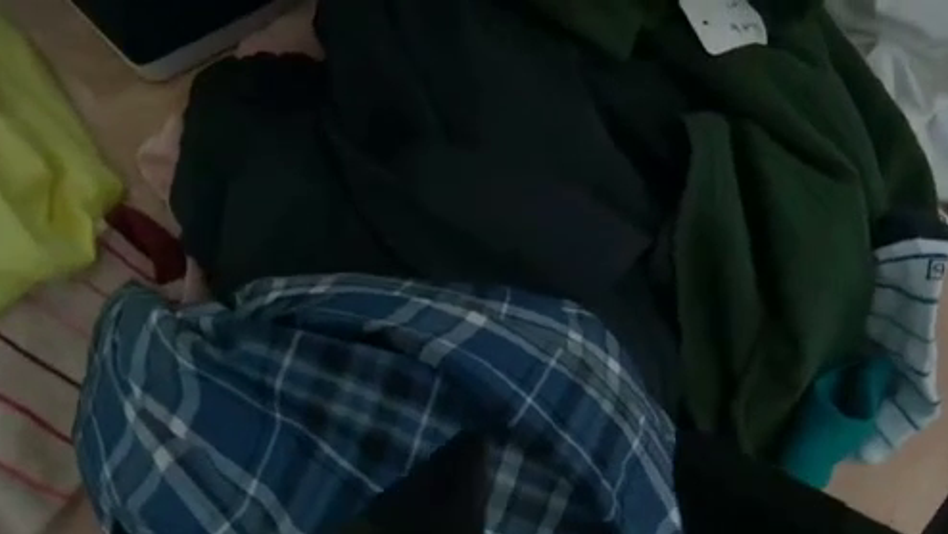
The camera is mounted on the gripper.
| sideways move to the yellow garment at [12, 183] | left 22 cm |
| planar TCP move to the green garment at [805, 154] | right 12 cm, up 4 cm |
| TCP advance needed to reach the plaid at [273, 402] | 4 cm |
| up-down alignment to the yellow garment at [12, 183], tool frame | up 3 cm |
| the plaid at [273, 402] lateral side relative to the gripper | left |
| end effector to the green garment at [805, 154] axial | 21 cm |
